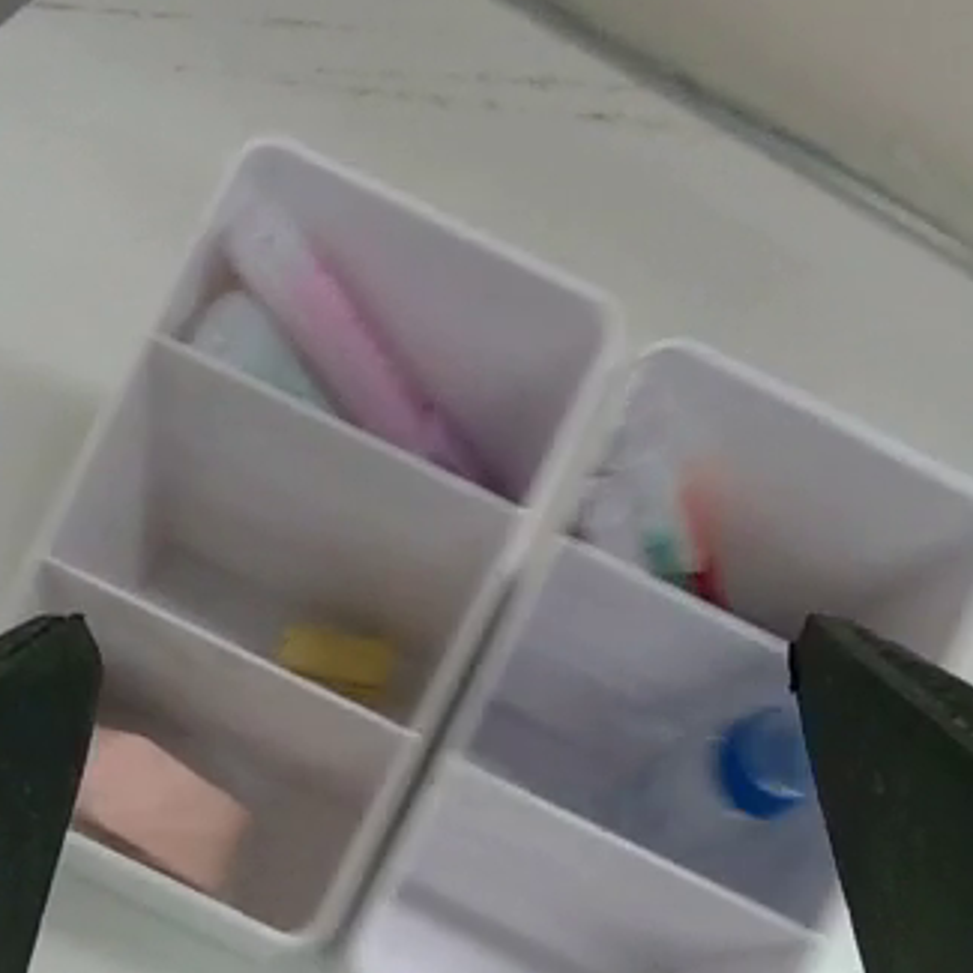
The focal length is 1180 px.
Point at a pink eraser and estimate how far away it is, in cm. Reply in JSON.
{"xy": [160, 803], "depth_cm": 27.1}
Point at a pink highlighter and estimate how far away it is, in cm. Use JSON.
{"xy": [339, 330], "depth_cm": 28.7}
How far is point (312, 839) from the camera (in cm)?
32.4
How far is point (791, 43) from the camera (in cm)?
48.9
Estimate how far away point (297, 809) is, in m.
0.325
